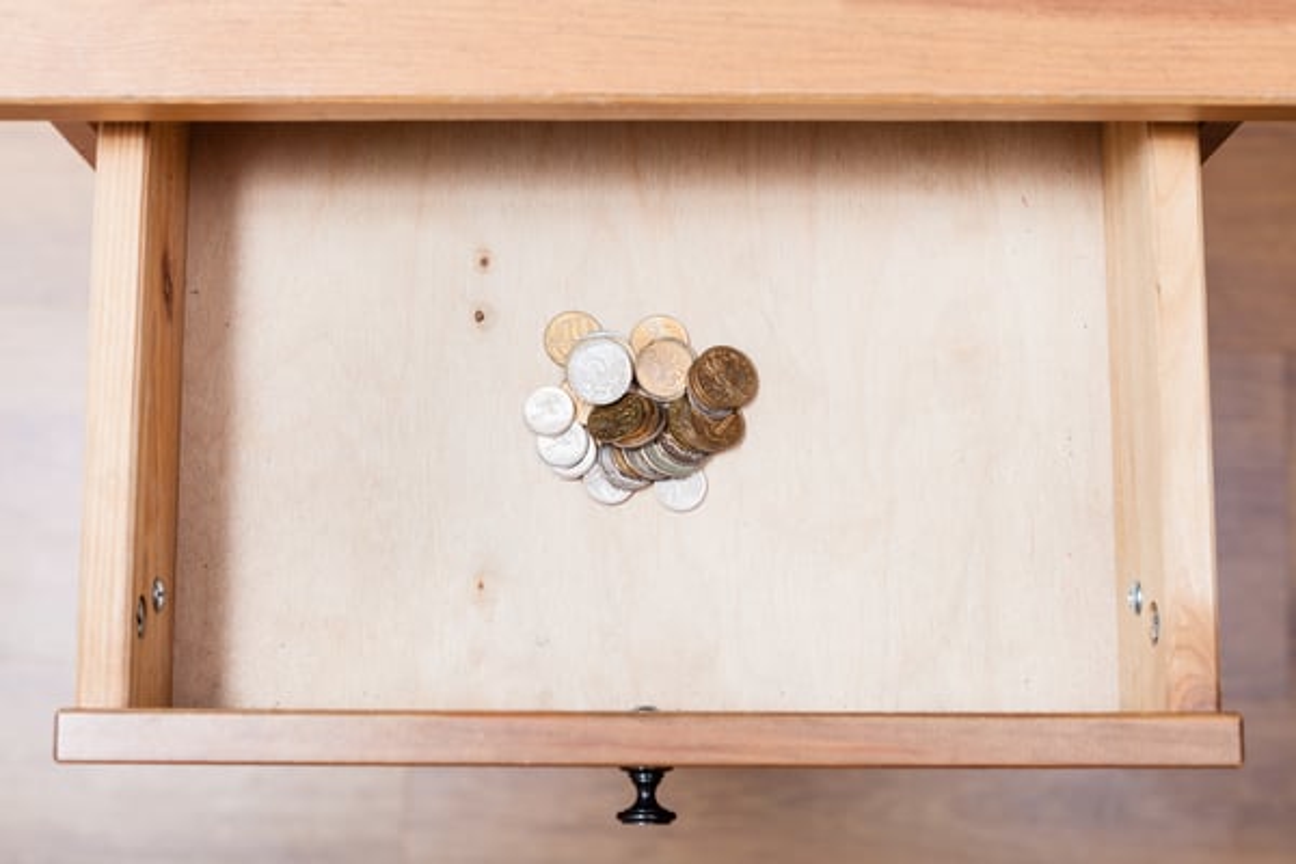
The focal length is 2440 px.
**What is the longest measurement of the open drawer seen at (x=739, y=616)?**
roughly 0.395 m

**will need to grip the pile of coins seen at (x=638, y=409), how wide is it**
roughly 0.078 m

